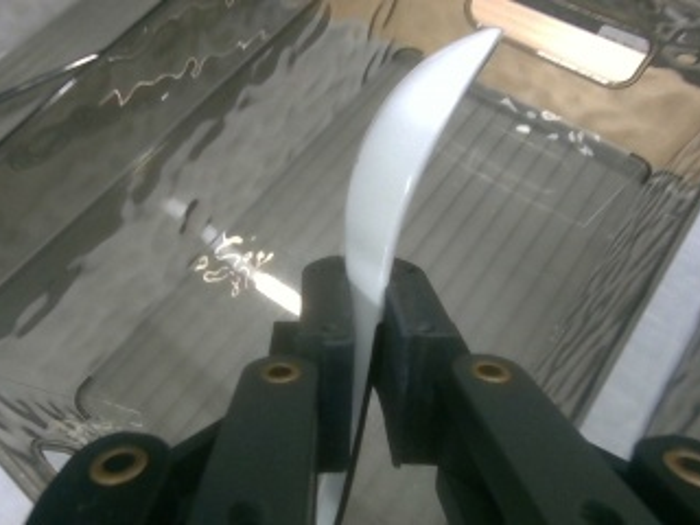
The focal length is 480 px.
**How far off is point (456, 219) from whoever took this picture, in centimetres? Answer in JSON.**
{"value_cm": 23}

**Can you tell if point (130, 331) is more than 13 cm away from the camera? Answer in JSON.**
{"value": true}

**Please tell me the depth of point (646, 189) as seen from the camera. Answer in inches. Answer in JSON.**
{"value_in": 9}

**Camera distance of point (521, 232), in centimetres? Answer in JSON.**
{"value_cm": 23}

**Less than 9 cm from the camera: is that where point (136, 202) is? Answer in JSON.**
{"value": false}

